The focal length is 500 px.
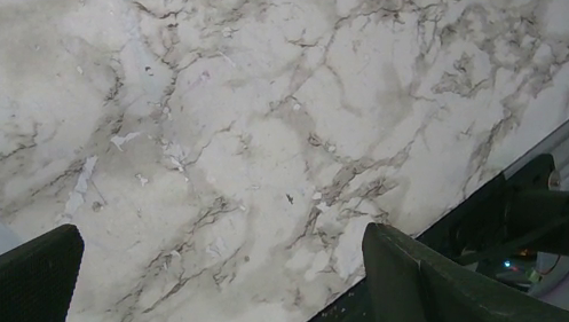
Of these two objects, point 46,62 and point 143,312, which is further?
point 143,312

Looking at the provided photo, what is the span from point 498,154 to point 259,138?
1.005 ft

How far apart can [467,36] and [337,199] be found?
225 millimetres

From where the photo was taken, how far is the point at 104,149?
27.1 centimetres

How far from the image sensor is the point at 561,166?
0.612 metres

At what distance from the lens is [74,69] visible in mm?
259

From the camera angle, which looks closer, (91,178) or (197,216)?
(91,178)

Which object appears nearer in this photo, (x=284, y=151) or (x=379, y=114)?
(x=284, y=151)

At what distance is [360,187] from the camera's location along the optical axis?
40.1 cm

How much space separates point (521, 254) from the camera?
0.509 metres

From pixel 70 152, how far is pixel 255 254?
14.2 centimetres

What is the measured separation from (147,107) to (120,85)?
20 mm

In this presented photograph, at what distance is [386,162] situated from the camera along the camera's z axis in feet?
1.378

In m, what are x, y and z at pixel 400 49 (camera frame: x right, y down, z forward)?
(0.096, -0.093, 0.427)

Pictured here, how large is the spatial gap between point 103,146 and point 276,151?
12.2 centimetres

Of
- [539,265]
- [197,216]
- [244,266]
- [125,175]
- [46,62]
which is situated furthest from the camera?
[539,265]

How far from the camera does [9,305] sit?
0.099m

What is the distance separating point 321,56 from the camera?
372 millimetres

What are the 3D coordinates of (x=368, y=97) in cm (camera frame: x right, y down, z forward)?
(6.6, -5.0, 40.4)

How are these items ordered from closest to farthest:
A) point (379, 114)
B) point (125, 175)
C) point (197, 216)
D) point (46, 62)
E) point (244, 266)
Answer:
point (46, 62)
point (125, 175)
point (197, 216)
point (244, 266)
point (379, 114)

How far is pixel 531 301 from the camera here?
9.1 cm

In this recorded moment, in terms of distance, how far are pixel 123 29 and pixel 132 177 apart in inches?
3.31

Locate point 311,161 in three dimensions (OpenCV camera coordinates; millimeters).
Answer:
(19, 0, 368)
